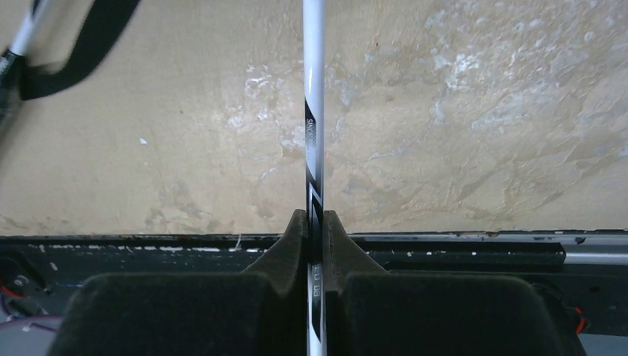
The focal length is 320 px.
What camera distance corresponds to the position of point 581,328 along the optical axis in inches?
10.27

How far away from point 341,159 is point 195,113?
0.344 ft

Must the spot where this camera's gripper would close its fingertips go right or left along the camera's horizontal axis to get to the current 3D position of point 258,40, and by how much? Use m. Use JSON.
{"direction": "left", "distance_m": 0.034}

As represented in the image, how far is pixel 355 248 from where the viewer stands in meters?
0.097

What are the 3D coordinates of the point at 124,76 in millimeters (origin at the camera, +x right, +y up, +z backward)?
(-132, 72, -215)

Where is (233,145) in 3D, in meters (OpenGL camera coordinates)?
(-0.062, 0.027, -0.231)

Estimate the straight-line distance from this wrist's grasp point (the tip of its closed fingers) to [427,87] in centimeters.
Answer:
10.0

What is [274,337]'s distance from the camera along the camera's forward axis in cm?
4.4

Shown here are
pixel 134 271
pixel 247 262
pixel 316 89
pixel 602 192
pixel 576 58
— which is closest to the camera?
pixel 316 89

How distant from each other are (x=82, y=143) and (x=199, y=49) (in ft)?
0.467

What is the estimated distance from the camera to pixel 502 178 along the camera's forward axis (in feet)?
0.679

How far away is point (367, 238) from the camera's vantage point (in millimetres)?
260

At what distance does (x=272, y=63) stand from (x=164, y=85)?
0.257ft

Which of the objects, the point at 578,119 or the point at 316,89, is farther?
the point at 578,119

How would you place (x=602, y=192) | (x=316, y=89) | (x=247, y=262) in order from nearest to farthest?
1. (x=316, y=89)
2. (x=602, y=192)
3. (x=247, y=262)

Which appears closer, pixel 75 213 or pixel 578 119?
pixel 578 119

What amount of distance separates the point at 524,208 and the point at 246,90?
0.202m

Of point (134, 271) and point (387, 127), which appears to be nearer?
point (387, 127)

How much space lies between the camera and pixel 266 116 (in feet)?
0.698

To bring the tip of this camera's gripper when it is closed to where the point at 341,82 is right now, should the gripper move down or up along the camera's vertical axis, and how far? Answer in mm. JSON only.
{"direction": "up", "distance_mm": 75}

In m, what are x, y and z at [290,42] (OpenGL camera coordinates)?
(-0.017, 0.080, -0.182)

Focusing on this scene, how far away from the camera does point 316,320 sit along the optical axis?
98mm

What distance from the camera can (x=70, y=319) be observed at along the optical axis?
0.032 meters

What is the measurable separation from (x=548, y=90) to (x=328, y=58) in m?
0.121

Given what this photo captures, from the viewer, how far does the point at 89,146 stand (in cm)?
25.7

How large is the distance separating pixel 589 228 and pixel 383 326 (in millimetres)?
257

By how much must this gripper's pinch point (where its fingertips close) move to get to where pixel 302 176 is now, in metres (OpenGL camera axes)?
(-0.011, 0.021, -0.086)
